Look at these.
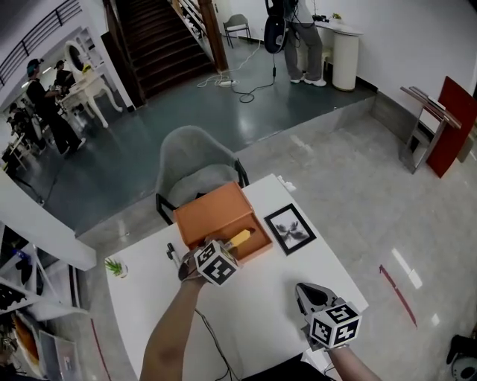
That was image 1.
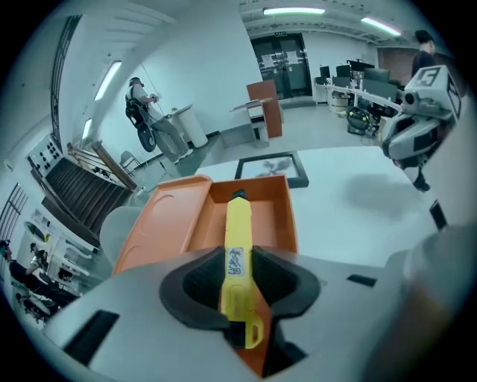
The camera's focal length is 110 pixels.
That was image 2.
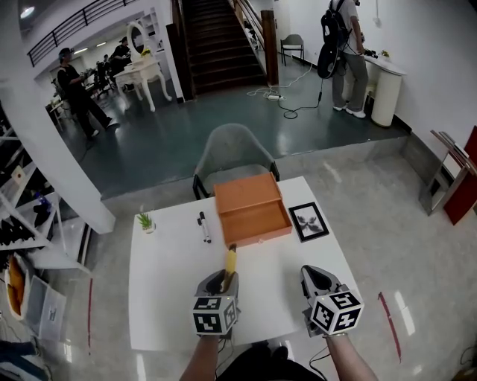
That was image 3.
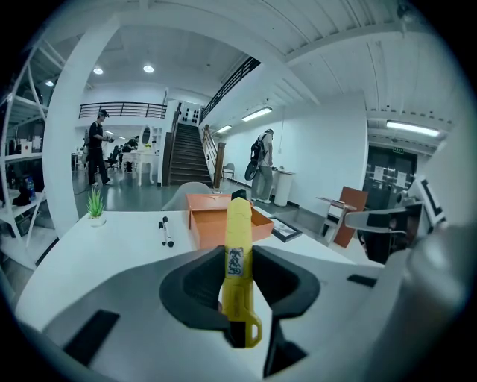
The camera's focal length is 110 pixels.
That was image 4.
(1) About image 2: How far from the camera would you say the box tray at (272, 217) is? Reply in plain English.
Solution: The estimated depth of the box tray at (272, 217) from the camera is 7.0 inches.
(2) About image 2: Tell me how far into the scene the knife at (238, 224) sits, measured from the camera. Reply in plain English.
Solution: The distance between the lens and the knife at (238, 224) is 4.6 inches.
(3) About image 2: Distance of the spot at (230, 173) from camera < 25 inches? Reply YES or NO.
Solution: YES
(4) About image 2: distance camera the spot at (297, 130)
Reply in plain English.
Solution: The spot at (297, 130) lies at roughly 78.1 inches from the camera.
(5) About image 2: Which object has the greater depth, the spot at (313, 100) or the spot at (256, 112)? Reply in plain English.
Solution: From the camera's viewpoint, the farther of the spot at (313, 100) and the spot at (256, 112) is the spot at (313, 100).
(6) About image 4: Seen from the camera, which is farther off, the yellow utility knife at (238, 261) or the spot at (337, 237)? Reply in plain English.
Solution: Of the yellow utility knife at (238, 261) and the spot at (337, 237), the more remote from the camera is the spot at (337, 237).
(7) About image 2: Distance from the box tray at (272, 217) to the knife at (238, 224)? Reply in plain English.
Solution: Measured point to point, the knife at (238, 224) and the box tray at (272, 217) are 3.3 inches apart.
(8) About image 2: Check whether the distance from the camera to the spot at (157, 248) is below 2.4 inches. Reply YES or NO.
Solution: NO
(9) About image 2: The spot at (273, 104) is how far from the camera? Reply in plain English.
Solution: Measured from the camera, the spot at (273, 104) is 62.7 inches away.
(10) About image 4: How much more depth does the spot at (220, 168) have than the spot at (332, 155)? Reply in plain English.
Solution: The front-to-back separation from the spot at (332, 155) back to the spot at (220, 168) is 53.2 inches.
